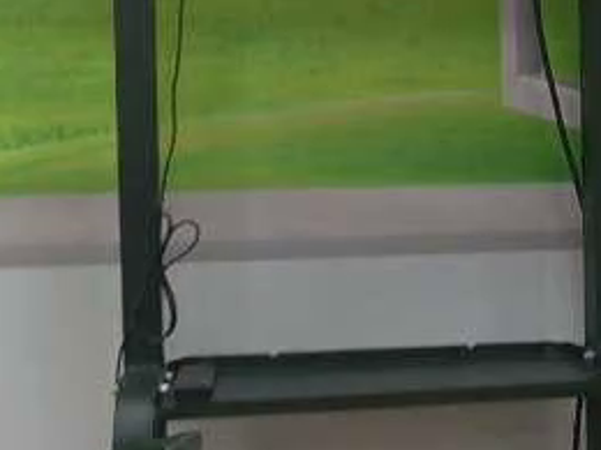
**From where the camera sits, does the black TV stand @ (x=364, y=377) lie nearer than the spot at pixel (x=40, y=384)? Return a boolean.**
true

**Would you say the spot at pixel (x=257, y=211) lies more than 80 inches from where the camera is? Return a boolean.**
false

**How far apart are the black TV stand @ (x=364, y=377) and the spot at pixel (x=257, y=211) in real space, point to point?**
roughly 11.9 inches

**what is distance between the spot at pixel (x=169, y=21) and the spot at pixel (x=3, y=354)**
roughly 17.3 inches

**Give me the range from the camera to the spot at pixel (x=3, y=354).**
roughly 43.0 inches

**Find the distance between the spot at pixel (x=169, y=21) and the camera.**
roughly 43.0 inches

